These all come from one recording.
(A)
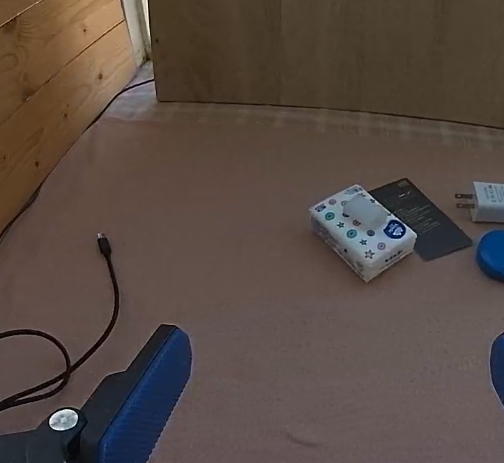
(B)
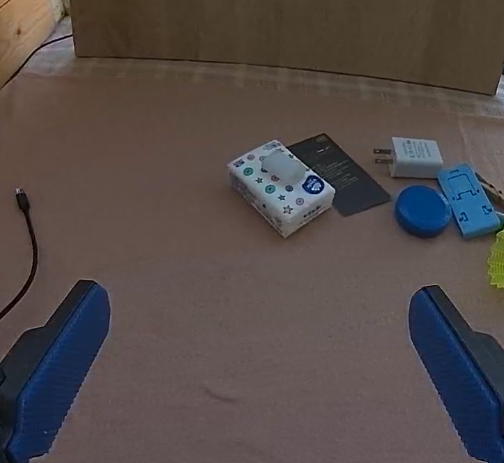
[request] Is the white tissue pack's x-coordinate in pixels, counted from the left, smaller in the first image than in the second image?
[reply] no
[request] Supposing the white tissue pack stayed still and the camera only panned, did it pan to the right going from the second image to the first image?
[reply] no
